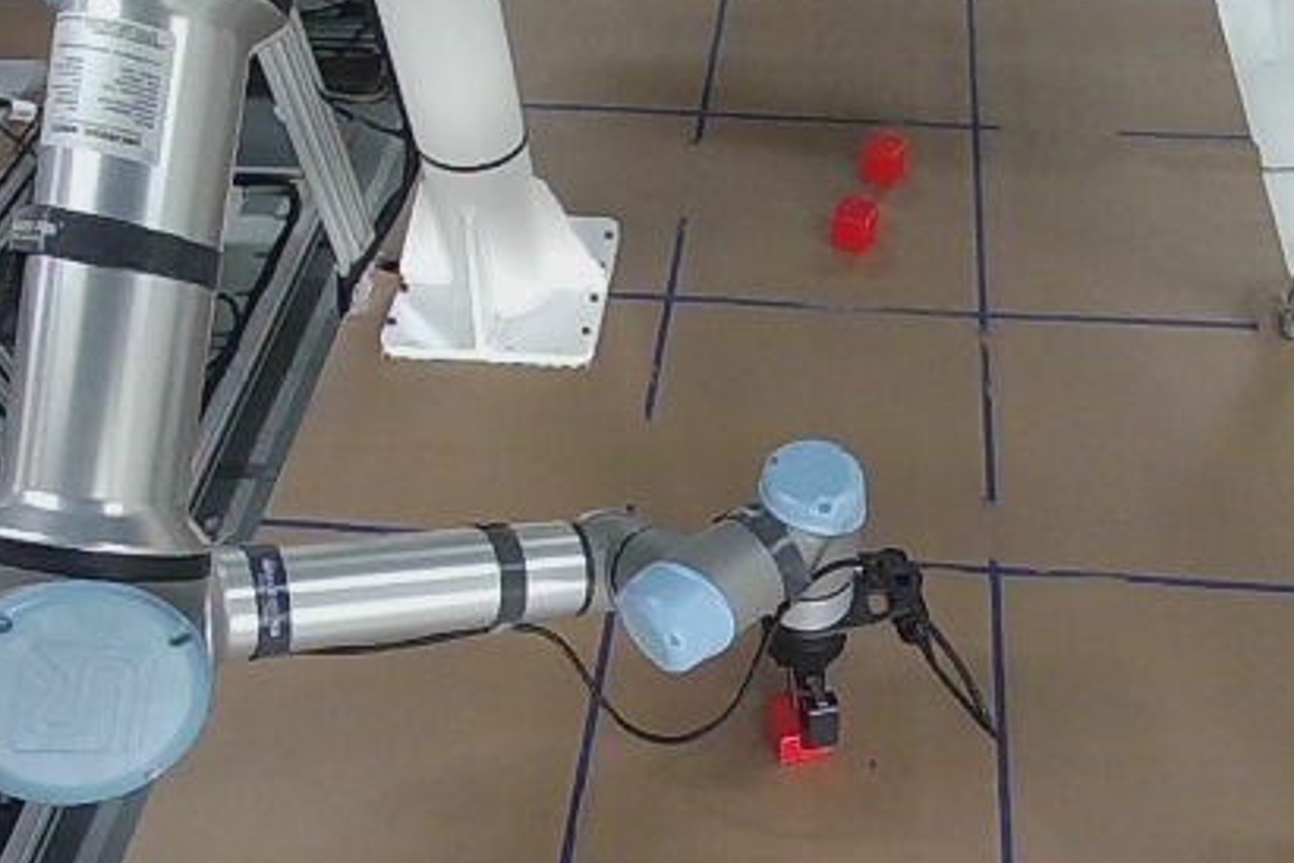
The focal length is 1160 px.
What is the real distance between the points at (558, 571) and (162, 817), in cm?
51.3
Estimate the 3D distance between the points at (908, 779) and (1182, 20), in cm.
143.4
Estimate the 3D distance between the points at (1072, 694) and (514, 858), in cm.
55.7
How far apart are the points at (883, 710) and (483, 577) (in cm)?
46.3
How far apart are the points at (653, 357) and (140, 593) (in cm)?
91.5
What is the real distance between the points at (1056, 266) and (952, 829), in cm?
81.4
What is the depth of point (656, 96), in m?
1.74
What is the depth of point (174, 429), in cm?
58.8
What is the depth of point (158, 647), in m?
0.57
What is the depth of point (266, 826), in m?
1.07
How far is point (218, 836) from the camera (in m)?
1.06
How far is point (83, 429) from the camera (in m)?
0.56
